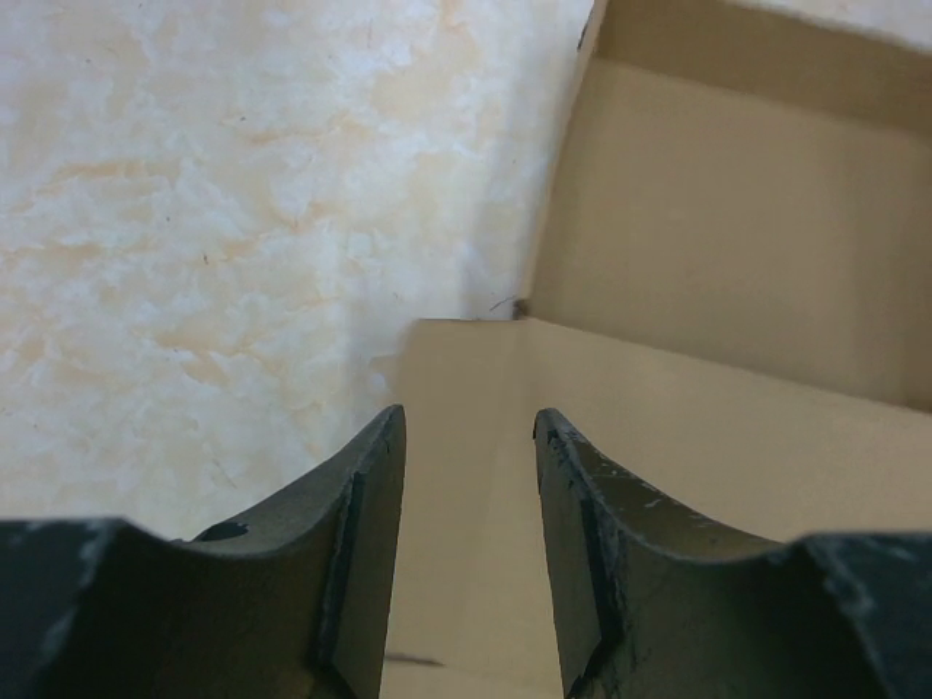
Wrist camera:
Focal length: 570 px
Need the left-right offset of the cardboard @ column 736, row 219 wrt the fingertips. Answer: Looks like 6.3 inches to the right.
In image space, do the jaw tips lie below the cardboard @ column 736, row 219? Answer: Yes.
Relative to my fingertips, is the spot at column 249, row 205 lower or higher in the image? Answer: In the image, the spot at column 249, row 205 appears higher than the fingertips.
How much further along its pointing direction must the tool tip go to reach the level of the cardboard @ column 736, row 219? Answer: 8.1 inches along the approach axis.
